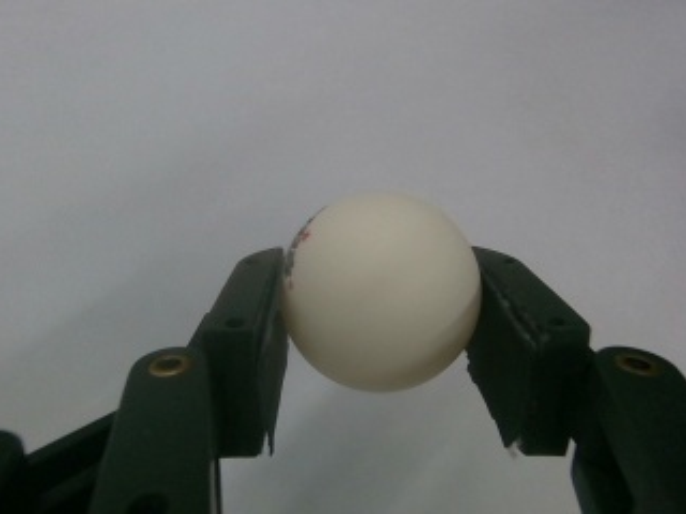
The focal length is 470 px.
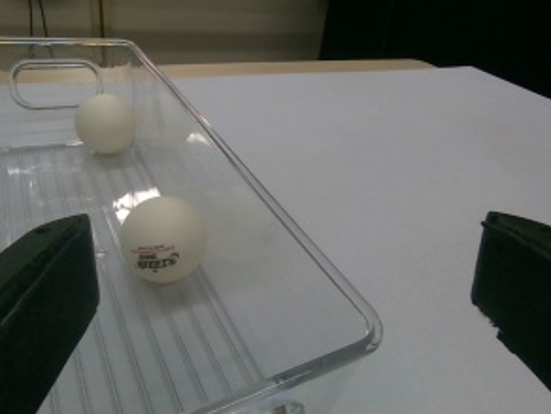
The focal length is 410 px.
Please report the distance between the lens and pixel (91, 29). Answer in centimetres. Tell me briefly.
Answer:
About 133.6cm.
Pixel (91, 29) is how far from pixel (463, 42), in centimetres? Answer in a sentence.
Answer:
It's about 115.4cm.
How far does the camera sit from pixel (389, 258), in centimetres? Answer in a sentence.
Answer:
Its depth is about 25.1cm.
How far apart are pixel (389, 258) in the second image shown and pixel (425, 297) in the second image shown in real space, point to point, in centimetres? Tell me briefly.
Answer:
approx 3.2cm
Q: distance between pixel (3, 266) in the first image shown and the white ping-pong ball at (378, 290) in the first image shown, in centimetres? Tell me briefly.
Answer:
Around 17.1cm.
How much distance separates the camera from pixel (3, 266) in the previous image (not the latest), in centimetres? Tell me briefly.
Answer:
About 17.3cm from the camera.
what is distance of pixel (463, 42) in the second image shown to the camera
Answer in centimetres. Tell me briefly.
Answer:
112.4cm or so.
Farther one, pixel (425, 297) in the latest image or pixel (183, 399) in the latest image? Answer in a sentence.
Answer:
I'd go with pixel (425, 297) in the latest image.
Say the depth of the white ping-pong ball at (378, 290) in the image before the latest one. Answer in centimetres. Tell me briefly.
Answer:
Roughly 6.9cm from the viewpoint.
